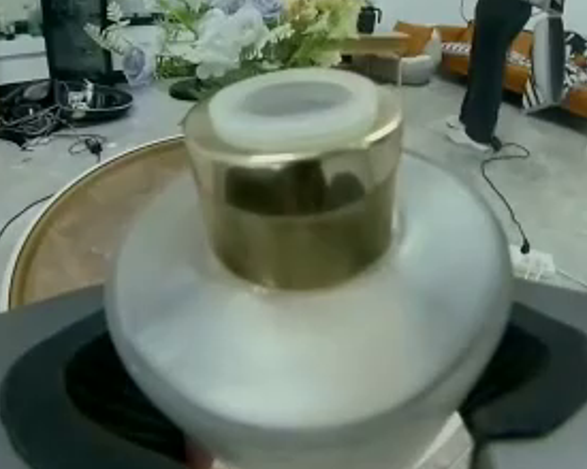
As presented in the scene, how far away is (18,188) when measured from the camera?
1048 mm

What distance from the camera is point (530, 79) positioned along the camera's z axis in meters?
1.94

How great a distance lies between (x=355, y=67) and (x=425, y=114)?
1136mm

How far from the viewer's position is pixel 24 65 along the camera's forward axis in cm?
156.2

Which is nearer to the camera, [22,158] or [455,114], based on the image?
[22,158]

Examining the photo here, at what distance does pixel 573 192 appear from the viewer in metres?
1.29

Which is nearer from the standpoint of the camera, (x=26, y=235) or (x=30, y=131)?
(x=26, y=235)

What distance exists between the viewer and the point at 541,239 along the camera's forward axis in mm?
1058

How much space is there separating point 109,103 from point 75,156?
0.43 meters

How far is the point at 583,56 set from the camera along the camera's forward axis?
1743 mm

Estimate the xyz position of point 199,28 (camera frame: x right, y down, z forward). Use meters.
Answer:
(-0.097, -0.196, 0.266)

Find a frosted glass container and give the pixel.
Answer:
(310, 284)

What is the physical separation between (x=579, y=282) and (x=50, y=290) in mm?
1323

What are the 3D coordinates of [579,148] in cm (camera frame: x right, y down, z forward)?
(189.9, -42.0, 167.1)

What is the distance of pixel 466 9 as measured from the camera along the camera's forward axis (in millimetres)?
2569

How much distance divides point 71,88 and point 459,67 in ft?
9.76

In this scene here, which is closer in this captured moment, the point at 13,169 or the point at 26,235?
the point at 26,235

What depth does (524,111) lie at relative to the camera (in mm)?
2131
